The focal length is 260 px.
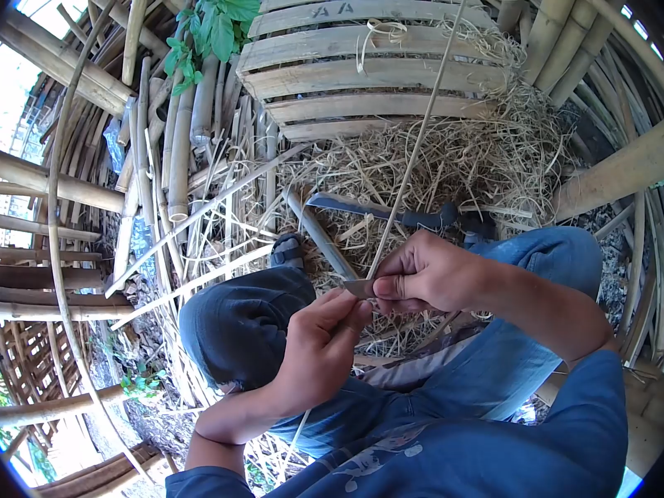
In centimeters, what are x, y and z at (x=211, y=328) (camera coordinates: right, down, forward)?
(-14.1, 9.4, 26.6)

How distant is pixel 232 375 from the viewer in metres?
0.268

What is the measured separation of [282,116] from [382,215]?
379mm

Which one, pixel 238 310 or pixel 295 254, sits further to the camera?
pixel 295 254

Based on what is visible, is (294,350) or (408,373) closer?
(294,350)

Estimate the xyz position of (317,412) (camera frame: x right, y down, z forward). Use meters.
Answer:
(-0.022, 0.241, 0.319)

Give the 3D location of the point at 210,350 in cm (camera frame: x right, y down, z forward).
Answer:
(-14.1, 12.0, 25.6)

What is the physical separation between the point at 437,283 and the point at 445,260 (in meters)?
0.020

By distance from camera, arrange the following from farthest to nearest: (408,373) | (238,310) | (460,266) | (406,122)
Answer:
(406,122) → (408,373) → (238,310) → (460,266)

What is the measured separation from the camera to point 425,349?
1.603 ft

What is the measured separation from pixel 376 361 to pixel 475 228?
42.5 centimetres

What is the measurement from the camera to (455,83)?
410mm

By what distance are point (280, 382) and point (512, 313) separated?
0.743 ft

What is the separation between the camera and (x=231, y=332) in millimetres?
273

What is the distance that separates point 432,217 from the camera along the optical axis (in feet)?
1.897

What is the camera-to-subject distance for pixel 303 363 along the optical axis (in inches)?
7.63

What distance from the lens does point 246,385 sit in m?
0.278

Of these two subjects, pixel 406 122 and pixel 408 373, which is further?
pixel 406 122

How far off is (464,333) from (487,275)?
35.9 centimetres

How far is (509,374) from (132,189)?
133.4 cm

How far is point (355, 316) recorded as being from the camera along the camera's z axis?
0.224 meters

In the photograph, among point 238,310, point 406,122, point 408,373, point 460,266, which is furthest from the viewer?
point 406,122

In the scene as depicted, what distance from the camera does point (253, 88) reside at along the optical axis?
1.553 feet
